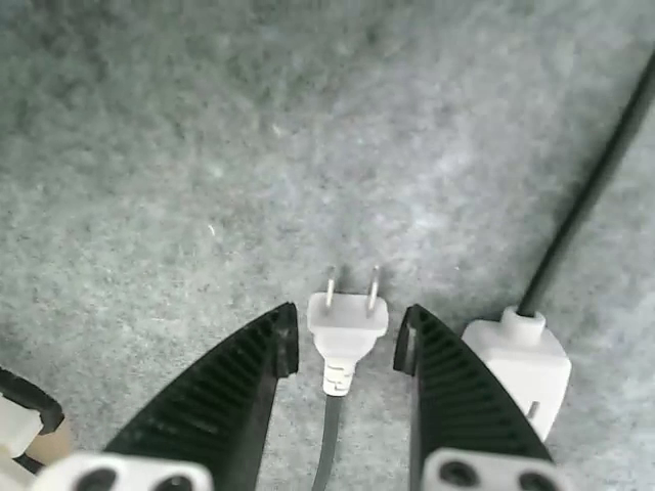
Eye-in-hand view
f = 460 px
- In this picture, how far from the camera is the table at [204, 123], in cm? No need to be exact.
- approx. 12 cm
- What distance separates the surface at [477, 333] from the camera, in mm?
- approx. 140 mm
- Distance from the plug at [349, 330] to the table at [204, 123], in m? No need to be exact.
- approx. 0.07 m
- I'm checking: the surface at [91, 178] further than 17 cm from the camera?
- no
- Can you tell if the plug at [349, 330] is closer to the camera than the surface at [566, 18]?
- no
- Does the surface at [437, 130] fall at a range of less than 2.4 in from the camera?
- no
